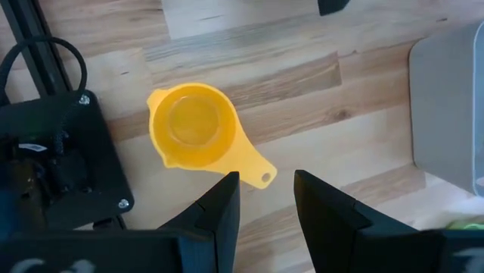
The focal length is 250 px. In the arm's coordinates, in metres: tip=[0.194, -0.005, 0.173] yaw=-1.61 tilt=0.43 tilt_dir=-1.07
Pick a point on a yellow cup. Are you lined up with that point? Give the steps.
Yellow cup: at (193, 125)
Where the gripper would land: (197, 136)
Gap right in the image ≈ -0.003 m
Gap up in the image ≈ 0.012 m
Image right, in the arm's axes = (cos(yaw), sin(yaw)) = (cos(-1.61), sin(-1.61)) = (-0.039, -0.999)
Image up, in the arm's axes = (-sin(yaw), cos(yaw)) = (0.999, -0.039)
Move = gap right × image right + gap up × image up = -0.003 × (-0.039, -0.999) + 0.012 × (0.999, -0.039) = (0.012, 0.003) m
Target = tip + move = (0.194, -0.005) + (0.012, 0.003) = (0.206, -0.002) m
Length of the move = √(0.012² + 0.003²) = 0.012 m
Lined up (within 0.02 m)? 0.012 < 0.02, so yes
